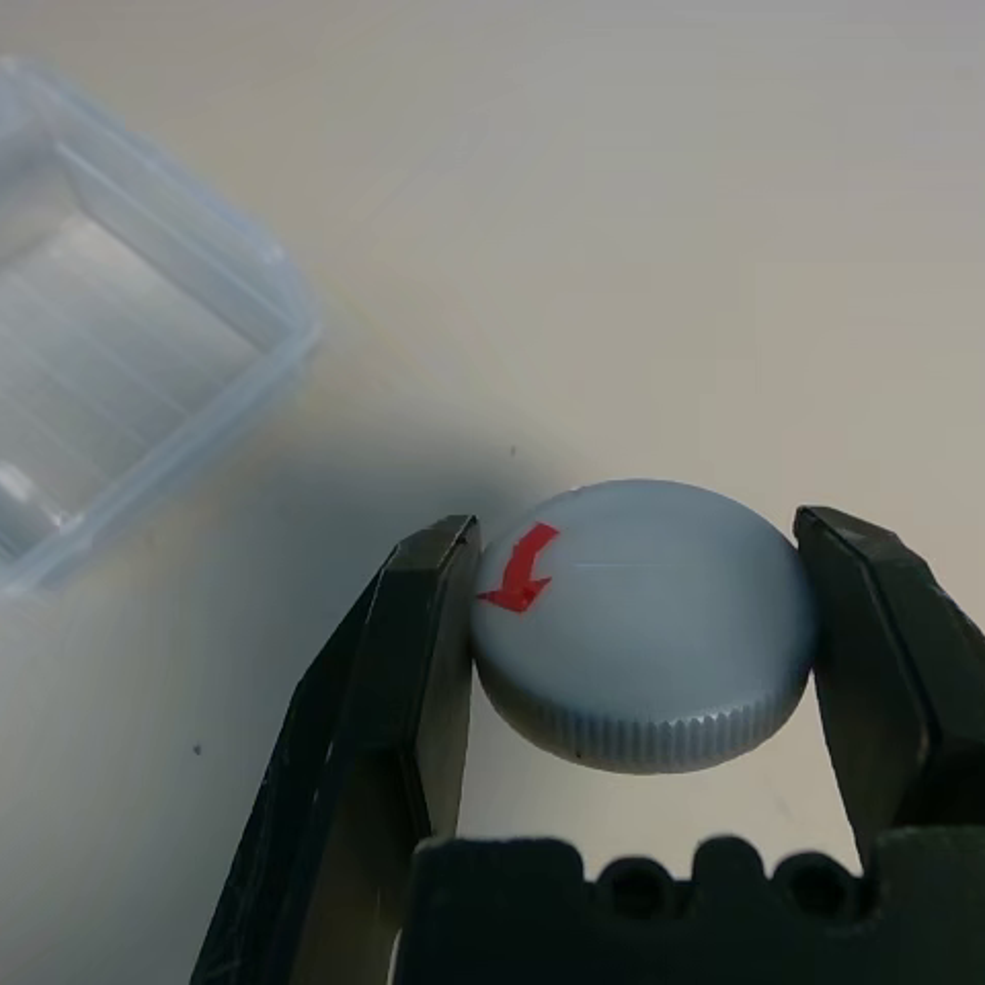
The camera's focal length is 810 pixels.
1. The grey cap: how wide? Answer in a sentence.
I'd put it at 4.7 centimetres.
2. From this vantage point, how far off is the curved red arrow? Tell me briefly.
Roughly 11.3 centimetres.
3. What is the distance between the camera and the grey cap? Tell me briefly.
Estimated at 10.4 centimetres.
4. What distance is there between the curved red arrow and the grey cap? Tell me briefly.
About 2.1 centimetres apart.
